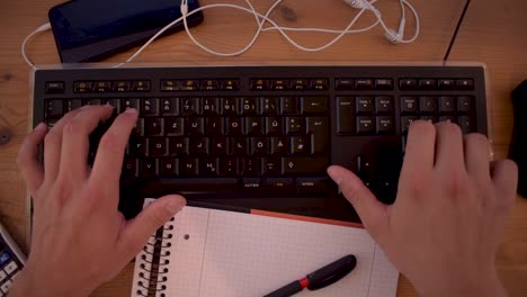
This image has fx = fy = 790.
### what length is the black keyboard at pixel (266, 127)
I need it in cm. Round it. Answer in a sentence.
I make the black keyboard at pixel (266, 127) about 45 cm.

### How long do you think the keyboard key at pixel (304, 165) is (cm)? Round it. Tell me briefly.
Best guess, 5 cm.

